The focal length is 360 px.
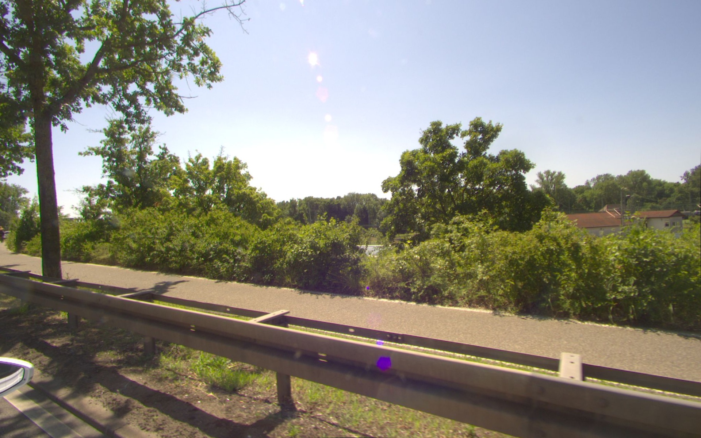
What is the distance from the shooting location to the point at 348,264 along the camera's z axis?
7424 millimetres

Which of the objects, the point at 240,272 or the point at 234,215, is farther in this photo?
the point at 234,215

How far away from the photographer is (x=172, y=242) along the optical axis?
1046cm

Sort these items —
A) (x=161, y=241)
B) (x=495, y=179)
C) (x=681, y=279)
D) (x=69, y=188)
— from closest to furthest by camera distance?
(x=681, y=279) → (x=495, y=179) → (x=161, y=241) → (x=69, y=188)

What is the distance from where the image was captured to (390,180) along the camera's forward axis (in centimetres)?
1373

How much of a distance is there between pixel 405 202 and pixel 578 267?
22.3 feet

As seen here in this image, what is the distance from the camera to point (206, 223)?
10.8 m

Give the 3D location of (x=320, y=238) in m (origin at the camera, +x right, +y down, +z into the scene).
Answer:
(-0.66, 0.26, 7.56)

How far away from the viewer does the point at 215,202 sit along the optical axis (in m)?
13.3

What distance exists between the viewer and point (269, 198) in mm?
16241

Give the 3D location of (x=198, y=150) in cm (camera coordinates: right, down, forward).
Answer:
(-613, -291, 1445)

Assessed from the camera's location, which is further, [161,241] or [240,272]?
[161,241]

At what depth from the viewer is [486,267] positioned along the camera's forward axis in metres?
5.61

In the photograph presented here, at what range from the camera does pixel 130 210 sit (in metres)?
14.9

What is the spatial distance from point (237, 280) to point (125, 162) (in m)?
12.9

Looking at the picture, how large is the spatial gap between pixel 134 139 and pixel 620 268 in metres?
19.7

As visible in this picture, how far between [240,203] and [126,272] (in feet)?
15.0

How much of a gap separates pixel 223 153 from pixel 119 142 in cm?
708

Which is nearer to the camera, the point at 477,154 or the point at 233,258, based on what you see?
the point at 233,258

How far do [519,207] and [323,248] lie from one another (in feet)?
21.0

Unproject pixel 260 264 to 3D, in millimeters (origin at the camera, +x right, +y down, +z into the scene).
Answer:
(-2088, 869, 8297)

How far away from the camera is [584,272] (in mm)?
5257

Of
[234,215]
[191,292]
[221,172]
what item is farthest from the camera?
[221,172]
